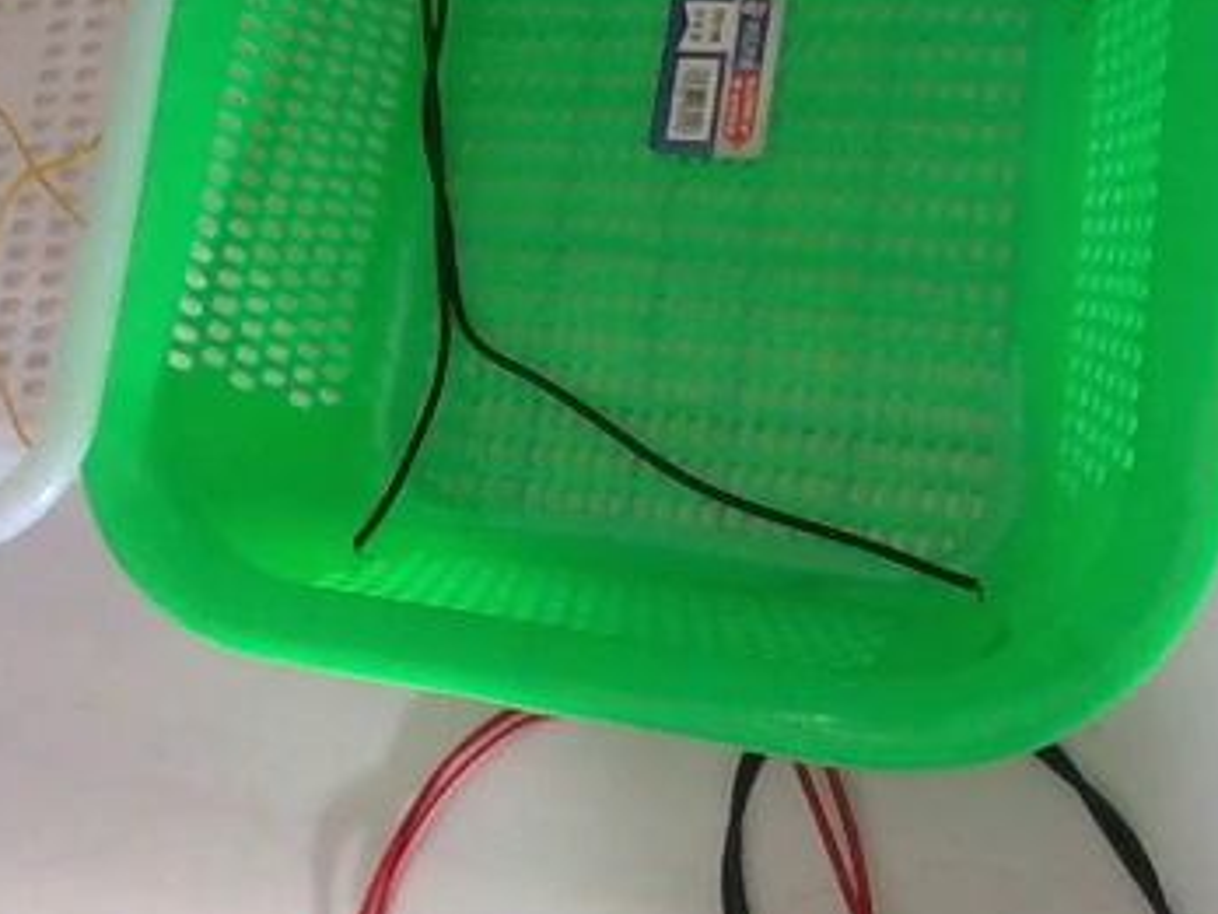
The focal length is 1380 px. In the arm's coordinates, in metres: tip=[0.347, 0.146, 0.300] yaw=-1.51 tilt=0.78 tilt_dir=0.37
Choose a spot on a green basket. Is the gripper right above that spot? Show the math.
Green basket: at (946, 330)
Where the gripper would land: (862, 767)
Gap right in the picture ~ 0.020 m
Gap up in the picture ~ 0.112 m
Picture right, in the arm's axes = (cos(yaw), sin(yaw)) = (cos(-1.51), sin(-1.51)) = (0.061, -0.998)
Picture up, in the arm's axes = (-sin(yaw), cos(yaw)) = (0.998, 0.061)
Move = gap right * picture right + gap up * picture up = 0.020 * (0.061, -0.998) + 0.112 * (0.998, 0.061) = (0.113, -0.013) m
New position = tip + move = (0.347, 0.146) + (0.113, -0.013) = (0.460, 0.133) m
Distance to move = sqrt(0.113**2 + (-0.013)**2) = 0.114 m
Lined up (within 0.02 m)? 0.114 >= 0.02, so no
